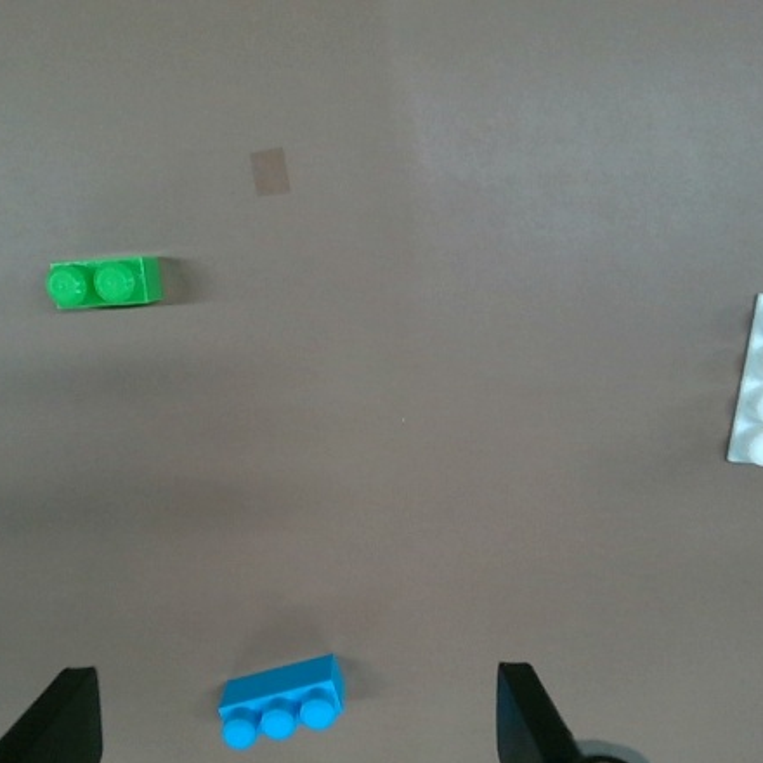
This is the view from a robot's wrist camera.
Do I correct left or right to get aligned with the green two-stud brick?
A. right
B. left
B.
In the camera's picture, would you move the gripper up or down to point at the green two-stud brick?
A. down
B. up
B.
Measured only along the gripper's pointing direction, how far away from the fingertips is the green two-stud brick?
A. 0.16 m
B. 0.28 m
B.
